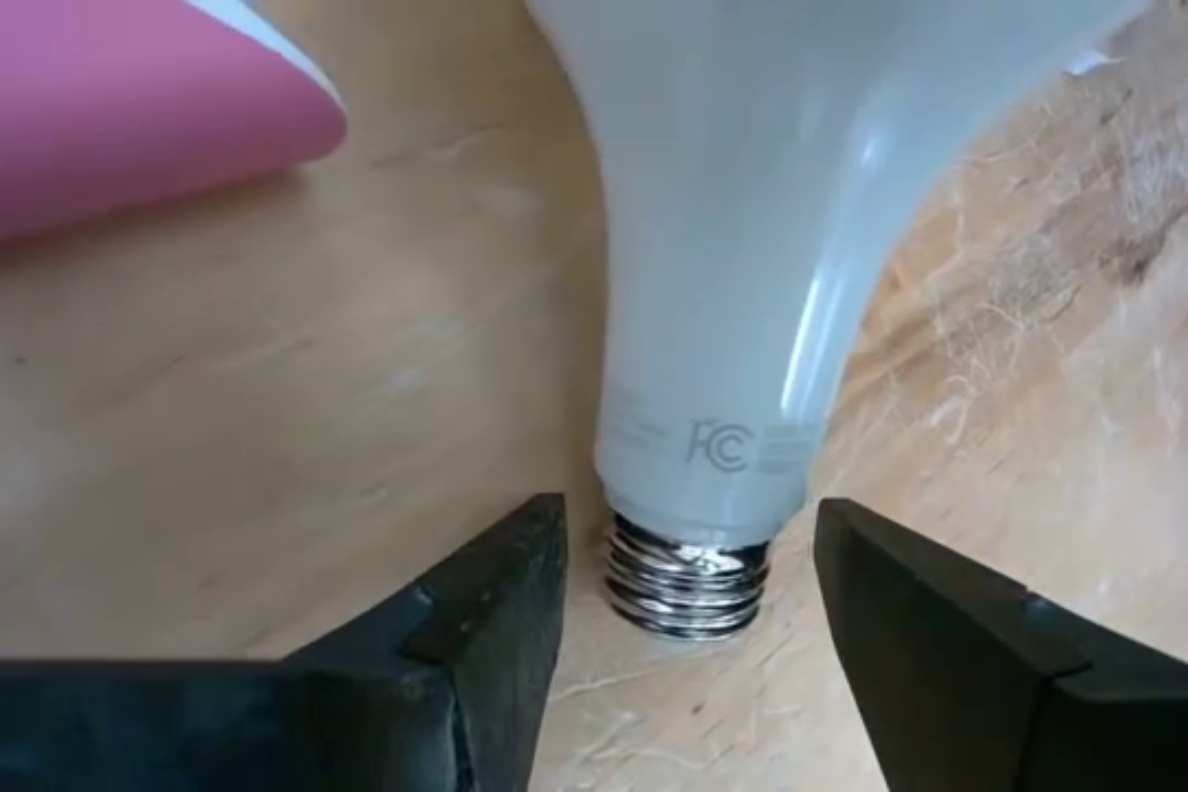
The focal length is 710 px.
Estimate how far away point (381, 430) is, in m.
0.098
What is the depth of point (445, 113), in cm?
10.2
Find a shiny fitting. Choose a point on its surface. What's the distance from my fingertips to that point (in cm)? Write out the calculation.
Where the fingertips would meet: pixel (670, 527), depth ≈ 11.0 cm
Shiny fitting: pixel (683, 586), depth ≈ 10.1 cm
Ahead = object depth - fingertip depth = 10.1 - 11.0 = -0.9 cm
Right of the fingertips ≈ 0.1 cm
Down from the fingertips ≈ 0.7 cm
Straight-line distance = √(ahead² + right² + down²) = √((-0.9)² + 0.1² + 0.7²) = 1.1 cm
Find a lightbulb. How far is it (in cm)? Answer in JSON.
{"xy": [782, 111], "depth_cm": 8.5}
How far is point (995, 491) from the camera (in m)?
0.172
